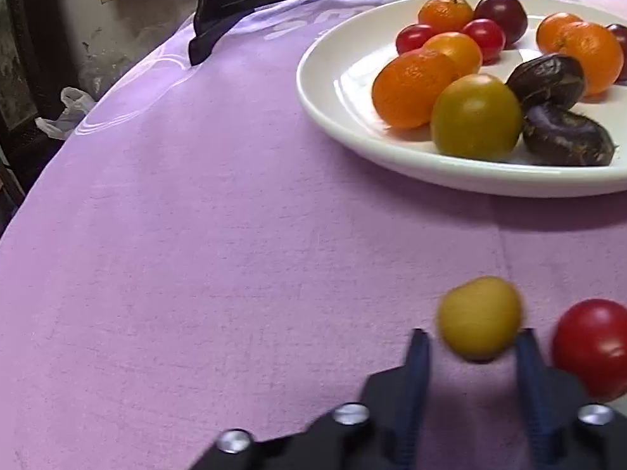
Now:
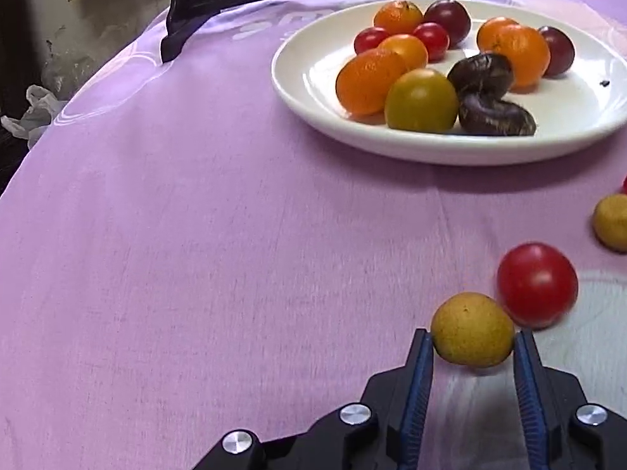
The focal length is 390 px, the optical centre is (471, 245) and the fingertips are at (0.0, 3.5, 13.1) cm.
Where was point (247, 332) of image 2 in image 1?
[264, 402]
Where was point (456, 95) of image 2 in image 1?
[519, 107]
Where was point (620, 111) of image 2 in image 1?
out of view
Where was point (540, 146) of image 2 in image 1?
[623, 177]
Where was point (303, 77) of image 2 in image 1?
[334, 84]
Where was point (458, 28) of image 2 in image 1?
[514, 25]
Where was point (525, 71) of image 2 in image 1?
[597, 77]
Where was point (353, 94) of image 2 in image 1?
[392, 104]
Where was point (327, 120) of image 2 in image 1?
[360, 139]
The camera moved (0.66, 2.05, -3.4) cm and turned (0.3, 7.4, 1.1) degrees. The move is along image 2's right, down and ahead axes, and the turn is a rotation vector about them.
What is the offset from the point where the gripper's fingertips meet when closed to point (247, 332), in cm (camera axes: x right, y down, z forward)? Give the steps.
Same point in image 1: (264, 402)
Lens distortion: too large to triangulate
Depth ~ 13.5 cm
Right of the camera ~ -8.9 cm
Down from the camera ~ 3.5 cm
From the fingertips = (right, down, depth) - fingertips = (-8.9, 3.5, 13.5) - (0.0, 3.5, 13.1) = (-8.9, 0.0, 0.4) cm
Between the fingers? no
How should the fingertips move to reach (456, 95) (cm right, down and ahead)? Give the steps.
Same point in image 1: (519, 107)
Lens distortion: too large to triangulate
Depth ~ 19.4 cm
Right of the camera ~ -0.8 cm
Down from the camera ~ -7.9 cm
From the fingertips = (right, down, depth) - fingertips = (-0.8, -7.9, 19.4) - (0.0, 3.5, 13.1) = (-0.8, -11.4, 6.3) cm
Between the fingers? no
